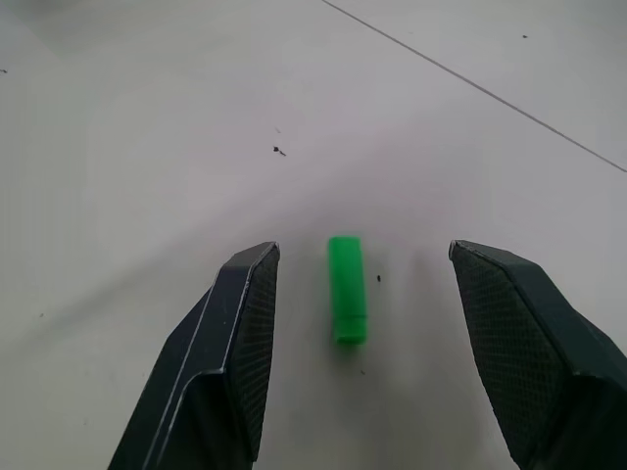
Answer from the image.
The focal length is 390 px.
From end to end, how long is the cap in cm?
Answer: Roughly 3.2 centimeters at its longest.
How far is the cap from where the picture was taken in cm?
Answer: Approximately 10.7 centimeters.
